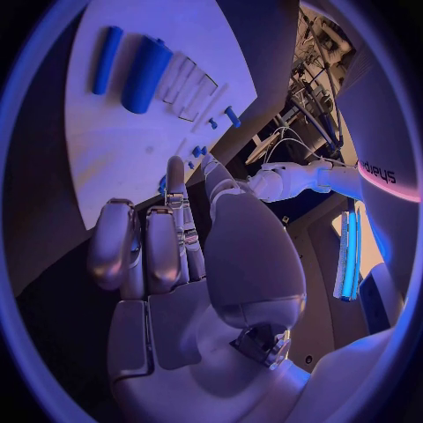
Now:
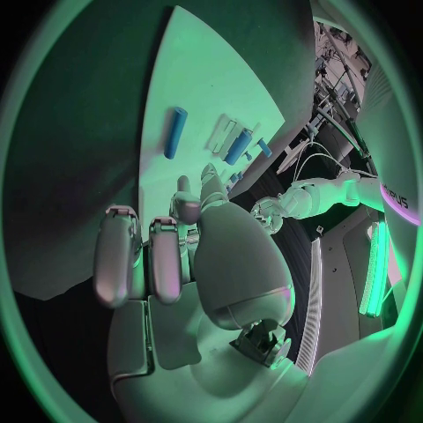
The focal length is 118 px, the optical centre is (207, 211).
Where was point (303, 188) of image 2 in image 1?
[274, 170]
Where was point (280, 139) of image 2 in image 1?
[251, 120]
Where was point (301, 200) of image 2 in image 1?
[271, 182]
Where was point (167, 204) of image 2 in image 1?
[111, 173]
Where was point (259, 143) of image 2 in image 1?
[227, 112]
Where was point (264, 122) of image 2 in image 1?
[234, 87]
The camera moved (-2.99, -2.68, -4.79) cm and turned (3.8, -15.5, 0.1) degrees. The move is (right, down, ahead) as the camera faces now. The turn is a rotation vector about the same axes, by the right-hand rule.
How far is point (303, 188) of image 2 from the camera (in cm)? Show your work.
Same point in image 1: (274, 170)
Lens distortion: too large to triangulate
Estimated depth ≈ 33.5 cm
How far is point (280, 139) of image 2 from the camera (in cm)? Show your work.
Same point in image 1: (251, 120)
Lens distortion: too large to triangulate
Estimated depth ≈ 40.9 cm
